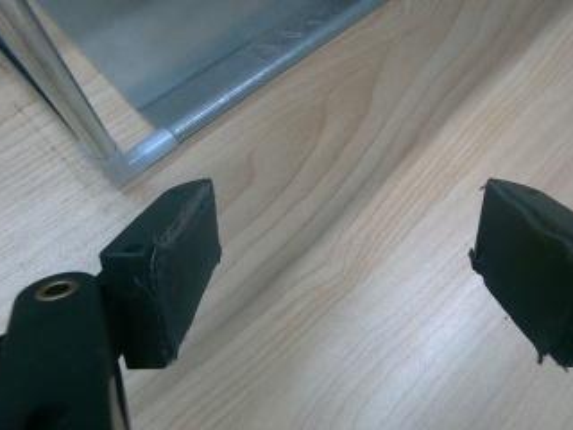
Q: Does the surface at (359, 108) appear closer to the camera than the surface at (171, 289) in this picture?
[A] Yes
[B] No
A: B
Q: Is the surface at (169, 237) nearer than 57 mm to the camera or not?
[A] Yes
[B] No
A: B
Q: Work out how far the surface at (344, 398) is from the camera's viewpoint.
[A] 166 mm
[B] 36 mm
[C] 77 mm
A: A
